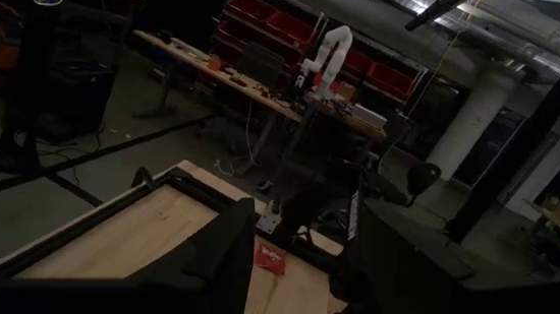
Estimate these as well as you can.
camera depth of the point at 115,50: 3494 mm.
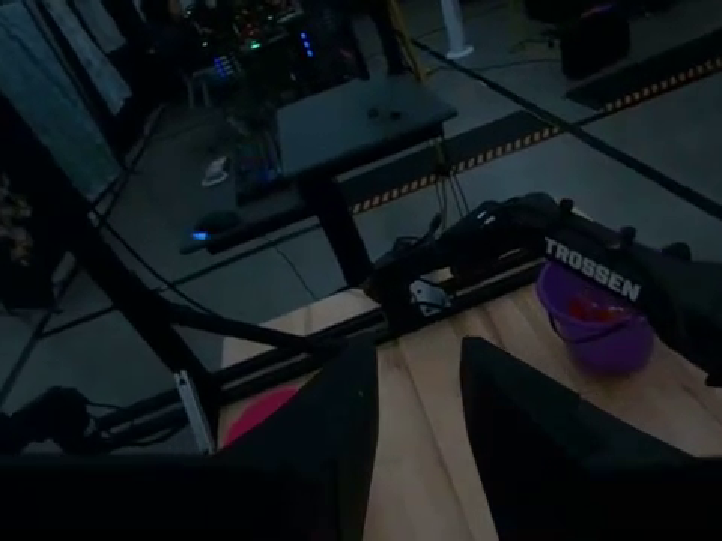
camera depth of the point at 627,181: 2445 mm.
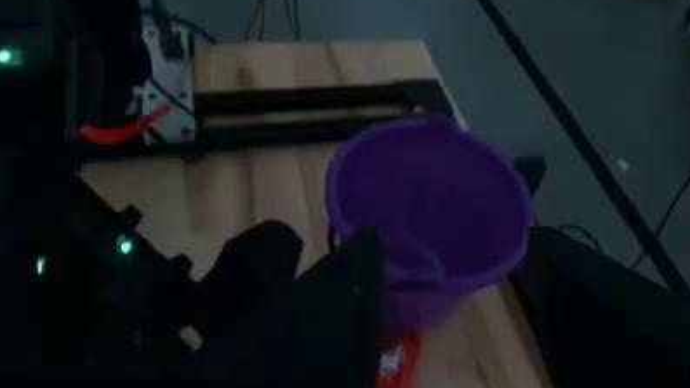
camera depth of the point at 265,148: 634 mm.
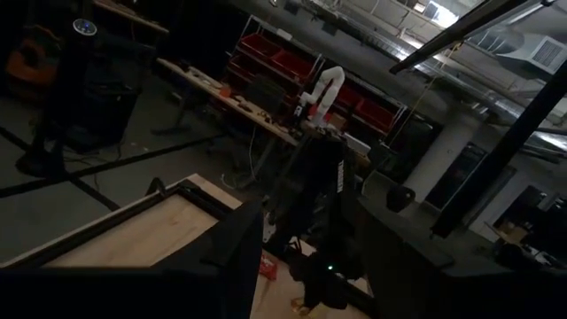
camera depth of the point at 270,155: 3485 mm.
